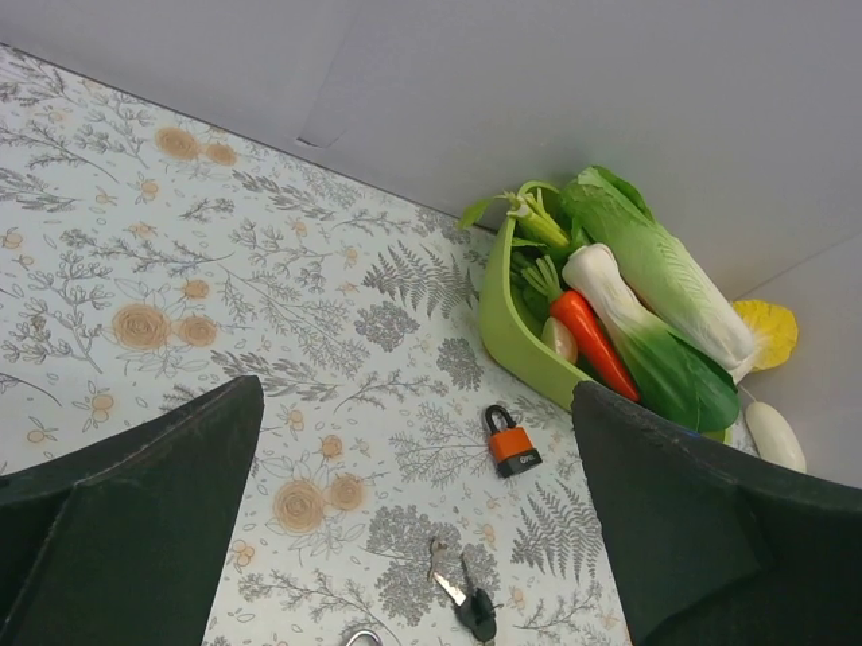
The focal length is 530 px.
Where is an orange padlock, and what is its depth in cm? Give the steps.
Location: (513, 451)
Opposite edges: (495, 405), (522, 471)
Apparent size = sqrt((522 - 495)^2 + (471 - 405)^2) = 71 px
Physical size: about 7.4 cm
Distance = focal length * physical size / apparent size = 530 * 7.4 / 71 = 55.2 cm
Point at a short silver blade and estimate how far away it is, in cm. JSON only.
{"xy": [453, 591], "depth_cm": 42.9}
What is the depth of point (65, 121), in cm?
44.9
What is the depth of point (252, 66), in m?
0.510
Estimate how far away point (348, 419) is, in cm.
45.7
